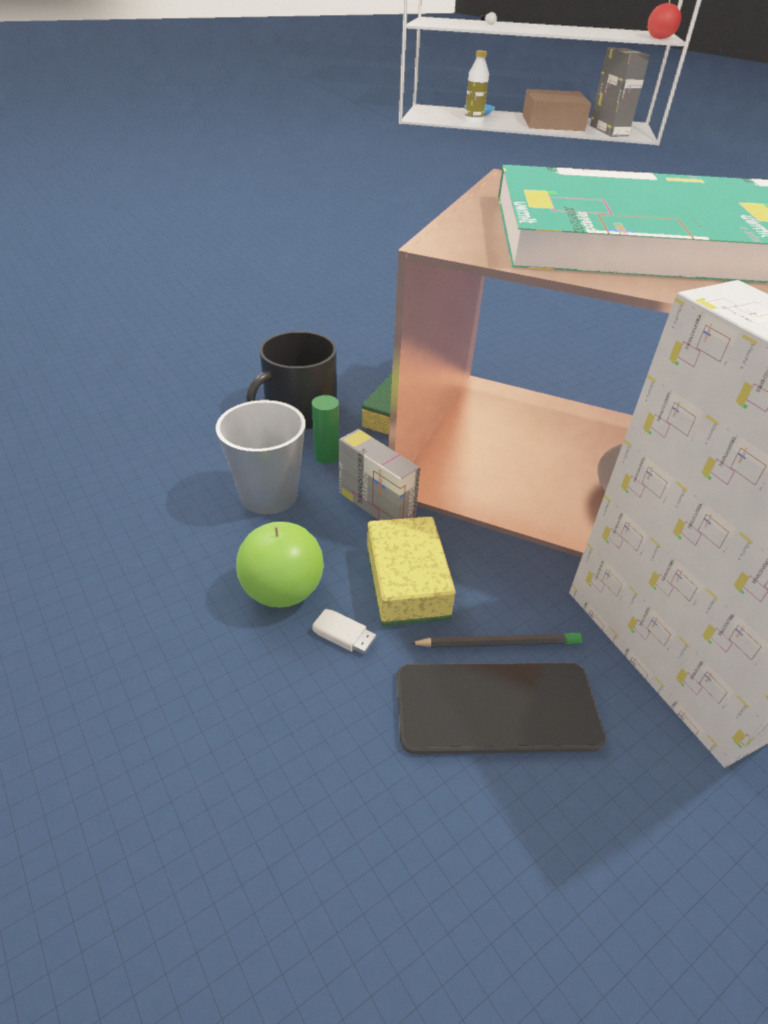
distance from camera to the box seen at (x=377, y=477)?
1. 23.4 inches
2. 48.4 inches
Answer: 1.
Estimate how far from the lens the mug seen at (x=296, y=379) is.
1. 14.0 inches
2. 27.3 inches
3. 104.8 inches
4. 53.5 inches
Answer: 2.
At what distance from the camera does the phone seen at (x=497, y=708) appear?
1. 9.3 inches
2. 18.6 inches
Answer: 2.
